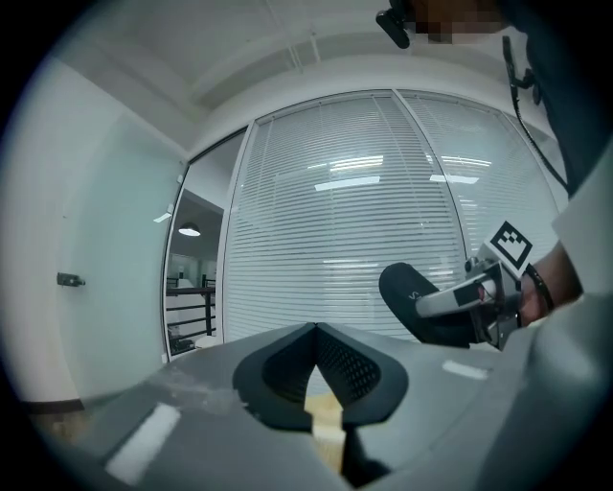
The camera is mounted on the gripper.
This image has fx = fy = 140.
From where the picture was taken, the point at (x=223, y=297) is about 65.4 centimetres away.
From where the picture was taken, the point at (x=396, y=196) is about 53.6 centimetres away.
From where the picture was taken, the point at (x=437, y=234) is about 45.7 centimetres away.
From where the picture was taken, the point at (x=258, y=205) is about 71.7 centimetres away.
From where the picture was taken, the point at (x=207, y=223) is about 239.1 centimetres away.
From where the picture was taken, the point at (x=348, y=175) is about 61.6 centimetres away.
